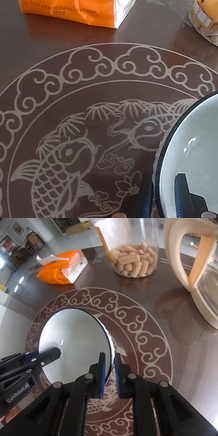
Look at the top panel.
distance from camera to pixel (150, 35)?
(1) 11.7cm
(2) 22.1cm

(2)

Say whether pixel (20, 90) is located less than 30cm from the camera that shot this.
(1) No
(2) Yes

(2)

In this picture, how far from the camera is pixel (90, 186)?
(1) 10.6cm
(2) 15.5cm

(2)

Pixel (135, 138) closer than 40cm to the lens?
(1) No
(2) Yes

(2)

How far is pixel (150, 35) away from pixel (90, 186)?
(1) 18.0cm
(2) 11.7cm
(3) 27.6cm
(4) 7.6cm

(1)

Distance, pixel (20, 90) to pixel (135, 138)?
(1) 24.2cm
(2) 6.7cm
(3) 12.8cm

(3)

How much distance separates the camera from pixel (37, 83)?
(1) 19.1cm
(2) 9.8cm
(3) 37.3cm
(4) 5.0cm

(1)

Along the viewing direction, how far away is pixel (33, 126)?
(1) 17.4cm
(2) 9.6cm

(1)

